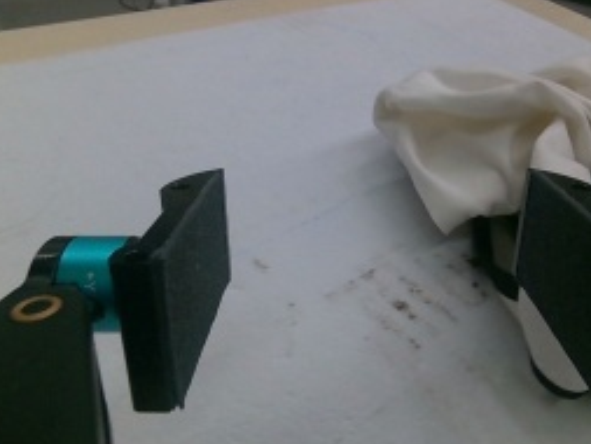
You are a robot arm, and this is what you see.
- larger camera distance pixel (160, 440) or pixel (505, 223): Pixel (505, 223).
- larger camera distance pixel (213, 178) or pixel (85, 73): Pixel (85, 73).
- larger camera distance pixel (316, 3) or pixel (176, 26): Pixel (316, 3).
- camera-to-pixel (47, 8) distance: 1869 millimetres.
- estimated 3D distance, pixel (47, 8) to pixel (160, 440): 2096 millimetres.
- pixel (176, 26) → pixel (85, 73) length: 93 millimetres.
